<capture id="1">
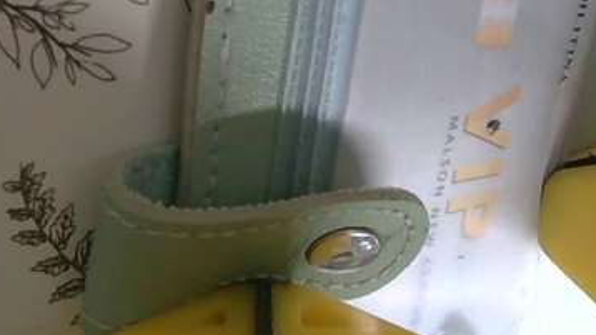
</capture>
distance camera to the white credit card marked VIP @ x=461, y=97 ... 3.9in
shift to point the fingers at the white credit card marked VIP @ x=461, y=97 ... Right: 1.2in and up: 1.0in
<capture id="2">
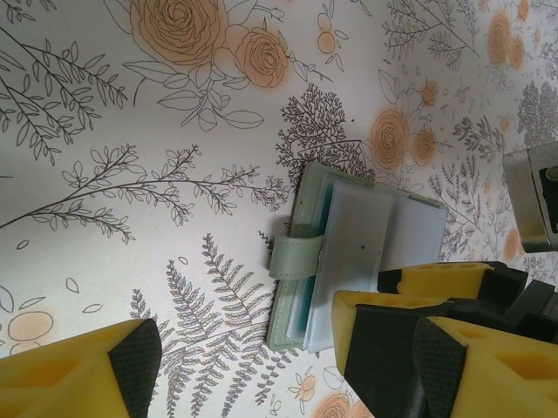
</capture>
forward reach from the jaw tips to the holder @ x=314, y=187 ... 4.0in
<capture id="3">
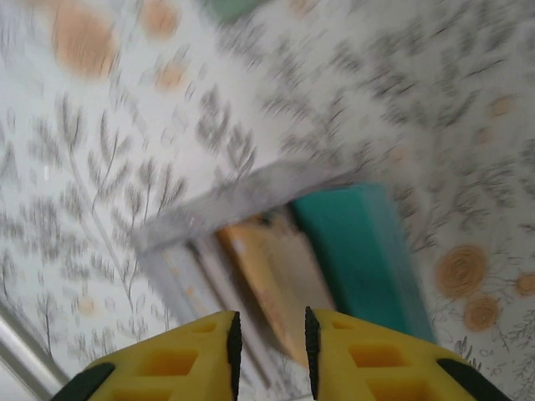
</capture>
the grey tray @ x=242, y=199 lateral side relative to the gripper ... Left
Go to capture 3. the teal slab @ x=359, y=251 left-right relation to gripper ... Right
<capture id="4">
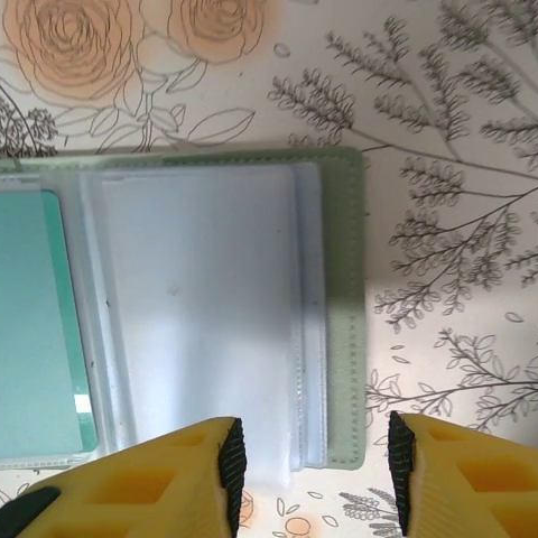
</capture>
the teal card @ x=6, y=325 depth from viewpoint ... 5.3in
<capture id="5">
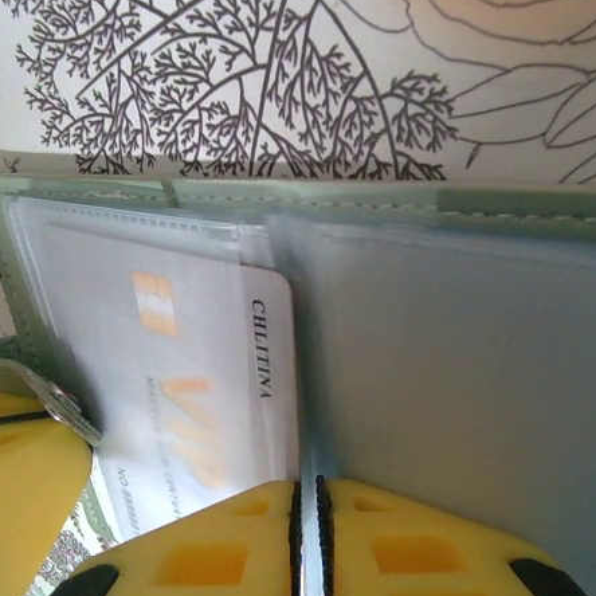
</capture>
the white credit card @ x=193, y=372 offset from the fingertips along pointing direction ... 0.5in
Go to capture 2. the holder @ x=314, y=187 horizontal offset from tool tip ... Right: 0.6in
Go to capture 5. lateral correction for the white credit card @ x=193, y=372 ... Left: 0.8in
